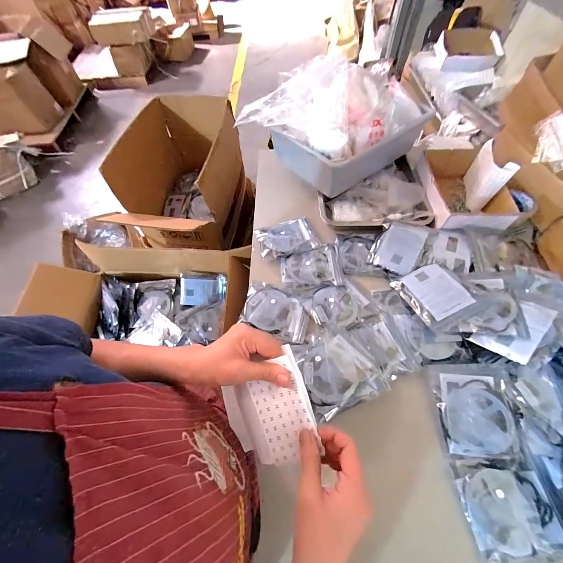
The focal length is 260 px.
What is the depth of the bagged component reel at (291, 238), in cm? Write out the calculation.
Edge pixels: (259, 246), (315, 231)
True size ≈ 15.0 cm
Apparent size = √((315 - 259)² + (246 - 231)²) = 58 px
Distance from the camera = focal length × true size / apparent size = 260 × 15.0 / 58 = 67.2 cm
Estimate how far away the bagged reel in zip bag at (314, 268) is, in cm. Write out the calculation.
Edge pixels: (280, 267), (340, 267)
True size ≈ 14.8 cm
Apparent size = 340 - 280 = 60 px
Distance from the camera = focal length × true size / apparent size = 260 × 14.8 / 60 = 64.1 cm
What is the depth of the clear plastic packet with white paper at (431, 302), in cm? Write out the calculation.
Edge pixels: (414, 271), (460, 322)
True size ≈ 14.5 cm
Apparent size = √((460 - 414)² + (322 - 271)²) = 69 px
Distance from the camera = focal length × true size / apparent size = 260 × 14.5 / 69 = 54.6 cm
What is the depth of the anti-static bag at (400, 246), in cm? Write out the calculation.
Edge pixels: (411, 225), (390, 272)
True size ≈ 12.4 cm
Apparent size = √((411 - 390)² + (272 - 225)²) = 51 px
Distance from the camera = focal length × true size / apparent size = 260 × 12.4 / 51 = 63.2 cm
